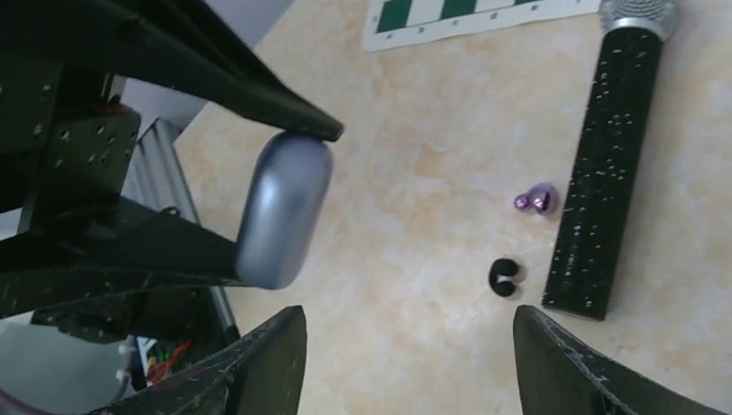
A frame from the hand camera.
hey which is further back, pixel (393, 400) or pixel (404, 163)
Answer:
pixel (404, 163)
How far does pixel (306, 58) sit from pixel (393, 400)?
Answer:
0.38 m
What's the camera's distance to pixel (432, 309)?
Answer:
0.39 m
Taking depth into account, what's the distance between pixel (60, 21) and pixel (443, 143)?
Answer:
0.33 m
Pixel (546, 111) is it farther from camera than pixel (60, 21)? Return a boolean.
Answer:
true
